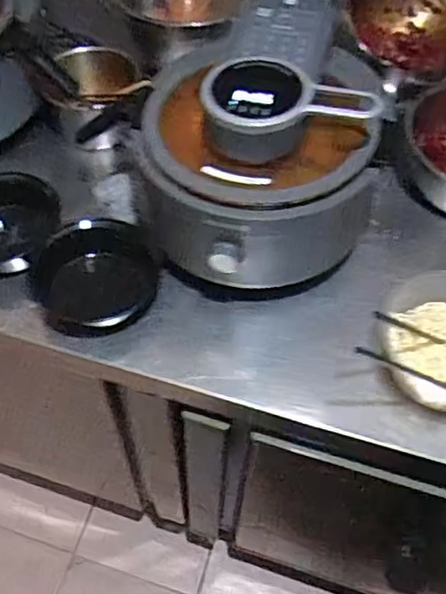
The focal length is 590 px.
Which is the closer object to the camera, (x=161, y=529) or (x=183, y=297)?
(x=183, y=297)

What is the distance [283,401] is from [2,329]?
14.75 inches

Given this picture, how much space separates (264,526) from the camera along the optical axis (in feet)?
3.95

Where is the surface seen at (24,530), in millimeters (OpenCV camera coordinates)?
(-481, 568, 1371)

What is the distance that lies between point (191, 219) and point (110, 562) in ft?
3.38

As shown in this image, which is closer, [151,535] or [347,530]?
[347,530]

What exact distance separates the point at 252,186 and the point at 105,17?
0.76m

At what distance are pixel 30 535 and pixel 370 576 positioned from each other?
779 millimetres

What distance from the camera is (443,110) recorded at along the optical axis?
0.93m

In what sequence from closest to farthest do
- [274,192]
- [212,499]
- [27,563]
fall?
[274,192] < [212,499] < [27,563]

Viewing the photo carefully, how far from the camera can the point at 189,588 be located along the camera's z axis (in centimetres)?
134.3

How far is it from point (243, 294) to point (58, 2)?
2.715 ft

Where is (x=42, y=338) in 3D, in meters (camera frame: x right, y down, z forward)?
(-0.238, 0.055, 0.757)

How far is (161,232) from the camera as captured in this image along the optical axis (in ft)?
2.35

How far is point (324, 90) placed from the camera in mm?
658

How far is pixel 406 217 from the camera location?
869mm

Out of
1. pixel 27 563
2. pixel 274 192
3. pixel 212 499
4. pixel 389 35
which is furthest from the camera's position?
pixel 27 563

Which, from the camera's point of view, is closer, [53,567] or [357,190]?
[357,190]

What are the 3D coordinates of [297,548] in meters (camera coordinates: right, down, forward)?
(0.153, 0.520, 1.214)

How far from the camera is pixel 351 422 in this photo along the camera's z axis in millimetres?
698

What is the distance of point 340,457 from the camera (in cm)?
72.6

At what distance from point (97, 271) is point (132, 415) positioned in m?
0.37

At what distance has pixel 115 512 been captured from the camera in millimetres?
1424
